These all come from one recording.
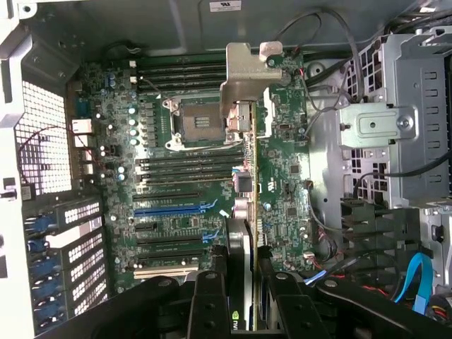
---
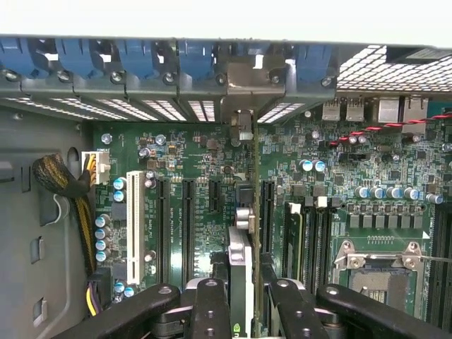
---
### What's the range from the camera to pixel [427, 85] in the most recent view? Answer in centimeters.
16.8 cm.

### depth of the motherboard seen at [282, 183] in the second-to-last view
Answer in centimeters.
Maybe 38.2 cm.

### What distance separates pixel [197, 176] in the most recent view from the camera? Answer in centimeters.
Its depth is about 21.9 cm.

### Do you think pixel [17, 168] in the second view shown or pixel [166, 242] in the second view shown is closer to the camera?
Looks like pixel [17, 168] in the second view shown.

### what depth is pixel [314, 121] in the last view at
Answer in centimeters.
About 21.6 cm.

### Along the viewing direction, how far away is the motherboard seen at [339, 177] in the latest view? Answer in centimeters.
The depth is 22.1 cm.

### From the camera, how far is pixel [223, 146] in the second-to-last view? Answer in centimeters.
Roughly 37.6 cm.

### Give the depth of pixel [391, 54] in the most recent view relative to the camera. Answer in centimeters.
Approximately 9.0 cm.

